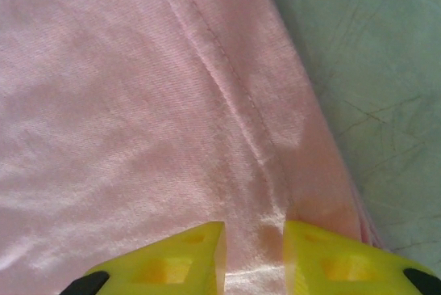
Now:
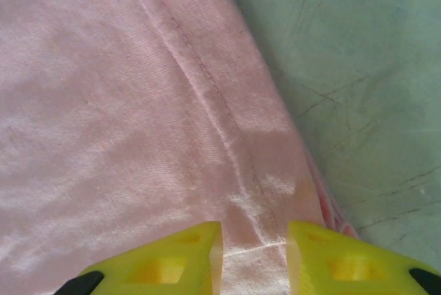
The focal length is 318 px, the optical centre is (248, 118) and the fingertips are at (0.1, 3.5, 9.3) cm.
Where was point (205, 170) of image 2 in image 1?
[236, 185]
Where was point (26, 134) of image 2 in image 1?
[43, 138]
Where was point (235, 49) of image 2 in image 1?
[276, 64]
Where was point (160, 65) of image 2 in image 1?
[192, 77]
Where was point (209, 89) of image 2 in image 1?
[245, 104]
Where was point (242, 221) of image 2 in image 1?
[274, 240]
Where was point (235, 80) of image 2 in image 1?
[274, 96]
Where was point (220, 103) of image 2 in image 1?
[256, 120]
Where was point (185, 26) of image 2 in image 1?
[222, 38]
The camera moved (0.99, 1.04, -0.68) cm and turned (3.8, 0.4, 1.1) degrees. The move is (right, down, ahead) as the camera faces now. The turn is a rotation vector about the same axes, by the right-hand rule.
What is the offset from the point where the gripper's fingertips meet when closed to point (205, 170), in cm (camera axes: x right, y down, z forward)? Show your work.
In image 1: (236, 185)
Lens distortion: small
Corrected for the turn = (236, 185) rotated by (-3.8, -0.4, -1.1) degrees = (235, 208)
Disparity in y = 208 - 170 = 38 px
Pixels from centre = 208 - 118 = 90 px
Depth = (focal length × move down - pixels from centre × move ahead) / disparity = (318 × 1.04 - 90 × (-0.68)) / 38 = (330.72 - (-61.2)) / 38 = 391.92 / 38 = 10.3 cm
Right of the camera = (x - centre x) × depth / focal length = (205 - 248) × 10.3 / 318 = -1.4 cm
Down from the camera = (y - centre y) × depth / focal length = (170 - 118) × 10.3 / 318 = 1.7 cm
From the fingertips = (right, down, depth) - fingertips = (-1.4, 1.7, 10.3) - (0.1, 3.5, 9.3) = (-1.5, -1.8, 1.0) cm
Would the fingertips close on that exact spot? no
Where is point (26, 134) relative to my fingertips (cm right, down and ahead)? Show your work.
In image 1: (43, 138)
Lens distortion: small
Corrected for the turn = (43, 138) rotated by (-3.8, -0.4, -1.1) degrees = (39, 163)
Disparity in y = 163 - 134 = 29 px
Pixels from centre = 163 - 118 = 45 px
Depth = (focal length × move down - pixels from centre × move ahead) / disparity = (318 × 1.04 - 45 × (-0.68)) / 29 = (330.72 - (-30.6)) / 29 = 361.32 / 29 = 12.5 cm
Right of the camera ≈ -8.9 cm
Down from the camera ≈ 0.6 cm
From the fingertips = (right, down, depth) - fingertips = (-8.9, 0.6, 12.5) - (0.1, 3.5, 9.3) = (-9.0, -2.9, 3.2) cm
Would the fingertips close on that exact spot? no
